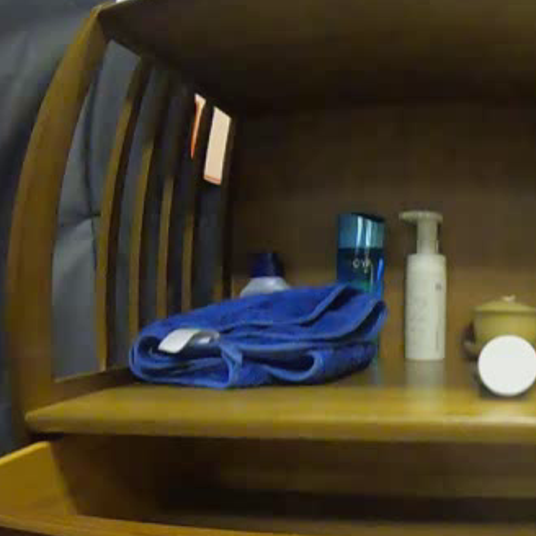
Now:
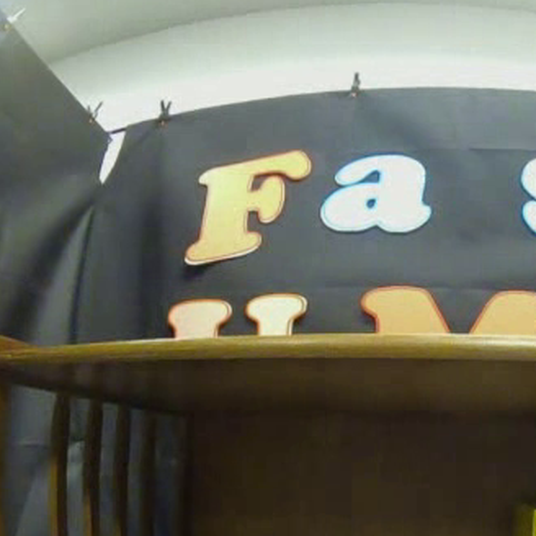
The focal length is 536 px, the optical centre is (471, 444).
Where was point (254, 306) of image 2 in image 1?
hidden
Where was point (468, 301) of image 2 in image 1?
hidden
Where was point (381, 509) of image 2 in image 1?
[438, 175]
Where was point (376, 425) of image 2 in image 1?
[433, 106]
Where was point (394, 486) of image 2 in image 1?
[451, 155]
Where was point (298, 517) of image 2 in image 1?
[351, 188]
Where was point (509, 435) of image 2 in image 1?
out of view
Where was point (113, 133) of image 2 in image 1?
out of view
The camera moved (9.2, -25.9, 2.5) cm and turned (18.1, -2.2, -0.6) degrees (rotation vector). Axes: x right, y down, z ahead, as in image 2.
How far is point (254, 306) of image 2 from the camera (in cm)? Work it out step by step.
Match in image 1: hidden, so can't triangulate
Depth ≈ 92.3 cm
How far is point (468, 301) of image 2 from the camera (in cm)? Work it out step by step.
Match in image 1: hidden, so can't triangulate
Depth ≈ 91.2 cm
